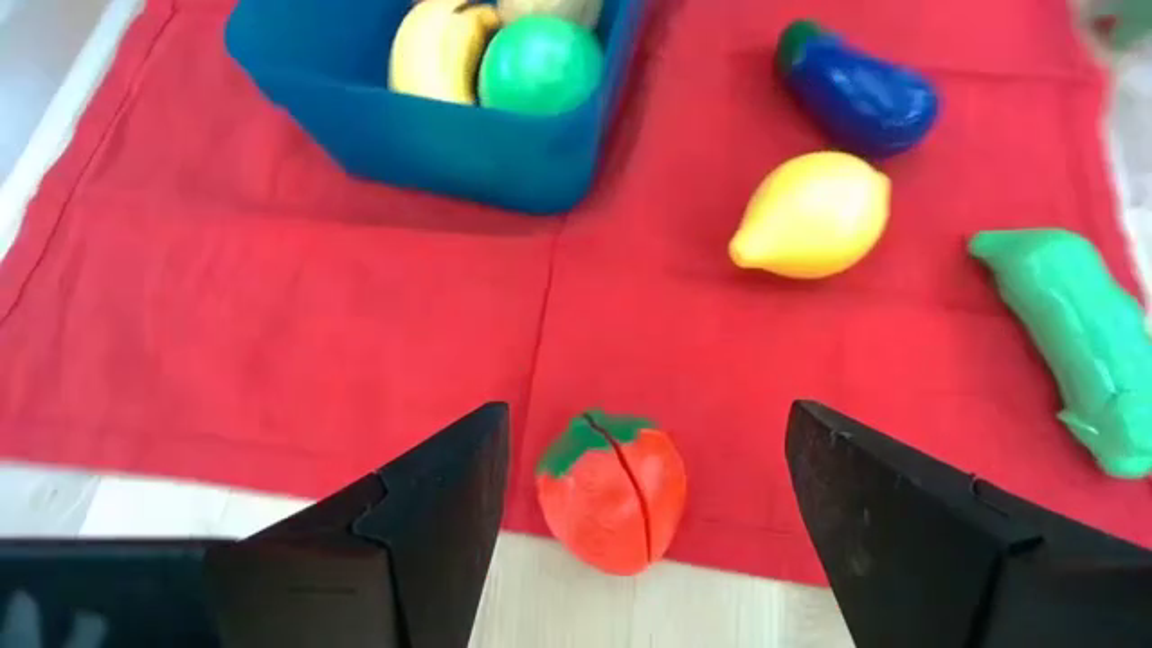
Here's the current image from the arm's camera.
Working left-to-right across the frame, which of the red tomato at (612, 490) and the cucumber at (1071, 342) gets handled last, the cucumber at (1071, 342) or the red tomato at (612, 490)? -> the cucumber
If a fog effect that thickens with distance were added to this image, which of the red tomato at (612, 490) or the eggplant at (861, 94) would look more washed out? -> the eggplant
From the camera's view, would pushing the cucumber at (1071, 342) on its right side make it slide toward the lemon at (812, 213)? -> yes
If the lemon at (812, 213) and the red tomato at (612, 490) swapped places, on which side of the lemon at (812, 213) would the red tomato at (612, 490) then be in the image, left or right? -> right
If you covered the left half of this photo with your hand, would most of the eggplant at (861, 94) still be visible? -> yes
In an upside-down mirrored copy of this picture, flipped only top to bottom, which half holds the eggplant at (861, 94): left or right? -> right
